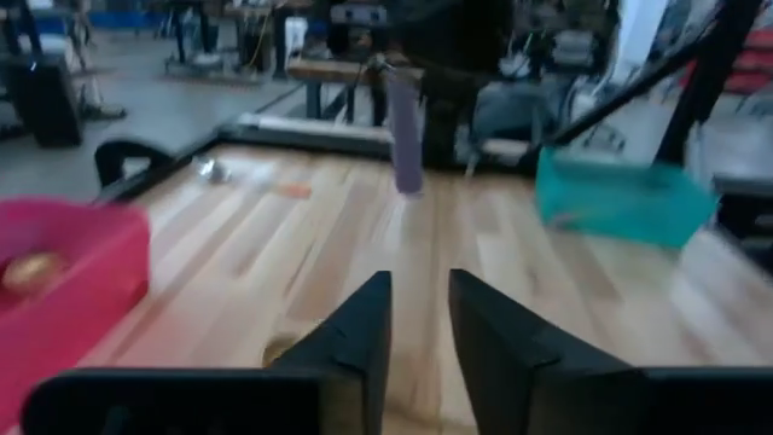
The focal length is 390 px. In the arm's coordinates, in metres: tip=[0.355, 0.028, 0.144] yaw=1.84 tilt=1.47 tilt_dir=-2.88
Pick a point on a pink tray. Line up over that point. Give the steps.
Pink tray: pixel (54, 324)
Spot straight below the gripper: below the image
Offset right in the image: about -0.206 m
Offset up in the image: about 0.093 m
Image right, in the arm's axes = (cos(yaw), sin(yaw)) = (cos(1.84), sin(1.84)) = (-0.266, 0.964)
Image up, in the arm's axes = (-sin(yaw), cos(yaw)) = (-0.964, -0.266)
Move = offset right * image right + offset up * image up = -0.206 * (-0.266, 0.964) + 0.093 * (-0.964, -0.266) = (-0.035, -0.223) m
Target = tip + move = (0.355, 0.028) + (-0.035, -0.223) = (0.320, -0.195) m
Length of the move = sqrt((-0.035)^2 + (-0.223)^2) = 0.226 m
Lined up before the move (within 0.02 m)? 0.226 >= 0.02, so no
